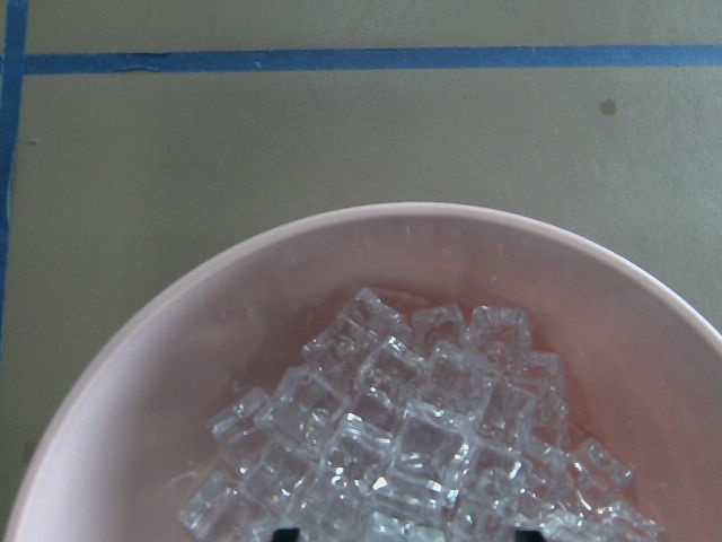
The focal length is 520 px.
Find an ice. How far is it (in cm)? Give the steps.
Position in the image: (434, 324)
Opposite edges: (413, 334), (465, 325)
Size in the image = √((465 - 413)² + (334 - 325)²) = 53 px
True size ≈ 1.9 cm
Depth = focal length · true size / size in the image = 520 · 1.9 / 53 = 18.6 cm
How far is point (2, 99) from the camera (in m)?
0.24
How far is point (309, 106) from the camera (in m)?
0.24
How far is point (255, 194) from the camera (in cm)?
23.7
